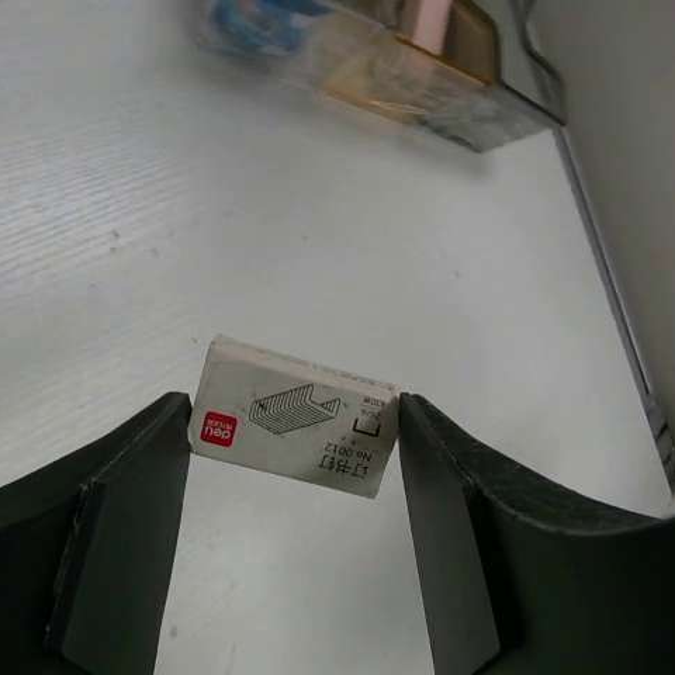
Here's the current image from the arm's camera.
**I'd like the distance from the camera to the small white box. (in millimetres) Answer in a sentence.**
The distance from the camera to the small white box is 141 mm.

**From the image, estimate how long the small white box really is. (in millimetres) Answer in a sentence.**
The actual length of the small white box is close to 52 mm.

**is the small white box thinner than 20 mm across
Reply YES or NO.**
NO

